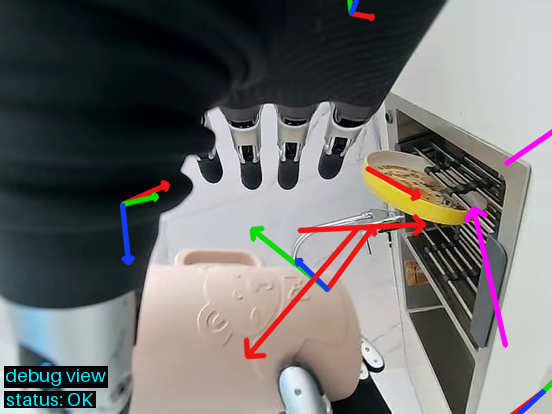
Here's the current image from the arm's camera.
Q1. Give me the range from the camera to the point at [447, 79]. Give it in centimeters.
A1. From the viewpoint of this photo, the point at [447, 79] is 27.4 centimeters away.

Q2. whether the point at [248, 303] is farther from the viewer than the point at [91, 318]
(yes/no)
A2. Yes.

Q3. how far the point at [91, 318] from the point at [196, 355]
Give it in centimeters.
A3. Measured point to point, the point at [91, 318] and the point at [196, 355] are 9.1 centimeters apart.

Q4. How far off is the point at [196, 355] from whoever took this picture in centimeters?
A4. The camera's distance to the point at [196, 355] comes out to 14.0 centimeters.

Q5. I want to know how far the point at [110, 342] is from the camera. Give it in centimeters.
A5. In this image, the depth of the point at [110, 342] is roughly 6.7 centimeters.

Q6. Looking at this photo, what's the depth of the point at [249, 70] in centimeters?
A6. The picture puts the point at [249, 70] at a depth of 6.5 centimeters.

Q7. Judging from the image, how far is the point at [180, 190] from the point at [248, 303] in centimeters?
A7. distance from the point at [180, 190] to the point at [248, 303] is roughly 9.8 centimeters

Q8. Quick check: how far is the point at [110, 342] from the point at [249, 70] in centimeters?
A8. Taking depth into account, the point at [110, 342] and the point at [249, 70] are 7.4 centimeters apart.

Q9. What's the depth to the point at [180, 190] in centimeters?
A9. In this image, the depth of the point at [180, 190] is roughly 6.8 centimeters.

